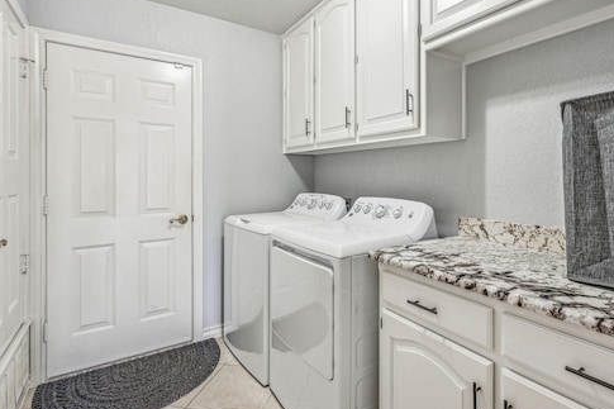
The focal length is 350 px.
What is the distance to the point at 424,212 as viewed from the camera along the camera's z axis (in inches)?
65.9

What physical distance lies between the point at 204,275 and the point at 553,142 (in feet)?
7.48

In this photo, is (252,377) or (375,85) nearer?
(375,85)

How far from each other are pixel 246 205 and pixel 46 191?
1196 millimetres

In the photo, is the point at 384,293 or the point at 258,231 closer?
the point at 384,293

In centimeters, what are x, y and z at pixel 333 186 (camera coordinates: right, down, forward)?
(22, -15, 270)

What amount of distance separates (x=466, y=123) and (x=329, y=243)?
92 cm

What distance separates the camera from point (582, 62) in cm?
120

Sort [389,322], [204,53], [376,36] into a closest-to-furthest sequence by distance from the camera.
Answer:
[389,322] → [376,36] → [204,53]

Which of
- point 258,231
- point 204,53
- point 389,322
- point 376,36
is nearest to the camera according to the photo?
point 389,322

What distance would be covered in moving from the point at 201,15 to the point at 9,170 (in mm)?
1525

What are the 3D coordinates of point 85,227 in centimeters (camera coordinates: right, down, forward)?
(-133, 13, 224)

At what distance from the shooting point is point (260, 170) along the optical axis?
2.74 m

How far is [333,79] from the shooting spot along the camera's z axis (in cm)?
205

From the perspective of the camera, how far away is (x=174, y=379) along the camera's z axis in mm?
2184

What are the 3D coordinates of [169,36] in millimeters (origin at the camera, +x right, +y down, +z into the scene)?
(-932, -1154, 2372)

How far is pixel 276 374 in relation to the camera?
1.94 meters

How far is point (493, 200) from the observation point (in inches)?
61.3

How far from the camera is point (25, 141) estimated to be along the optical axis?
1.98 m

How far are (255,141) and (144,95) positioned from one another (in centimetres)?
79

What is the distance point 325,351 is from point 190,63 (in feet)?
6.72

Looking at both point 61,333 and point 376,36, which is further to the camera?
point 61,333

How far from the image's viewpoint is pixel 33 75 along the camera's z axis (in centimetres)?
200
